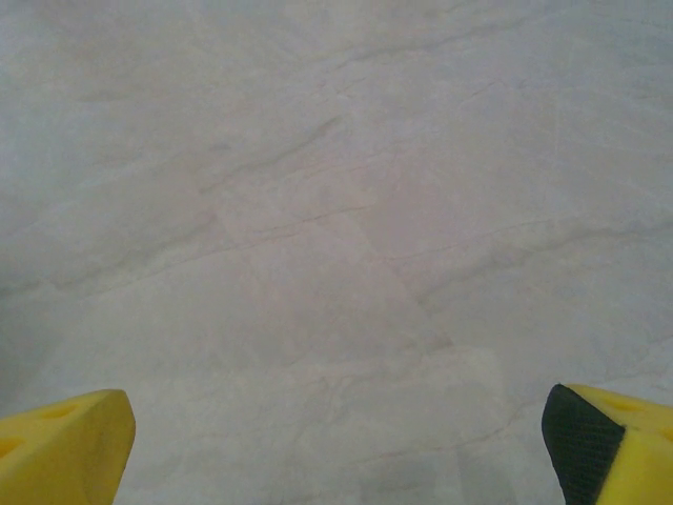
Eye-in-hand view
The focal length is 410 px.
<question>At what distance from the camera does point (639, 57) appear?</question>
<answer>24.6 cm</answer>
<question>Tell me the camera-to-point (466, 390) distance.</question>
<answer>16.7 cm</answer>
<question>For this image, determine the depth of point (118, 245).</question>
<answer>22.7 cm</answer>
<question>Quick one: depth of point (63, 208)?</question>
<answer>24.7 cm</answer>
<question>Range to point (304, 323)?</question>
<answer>19.0 cm</answer>
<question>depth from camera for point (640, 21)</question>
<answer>26.1 cm</answer>
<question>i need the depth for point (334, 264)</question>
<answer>20.4 cm</answer>
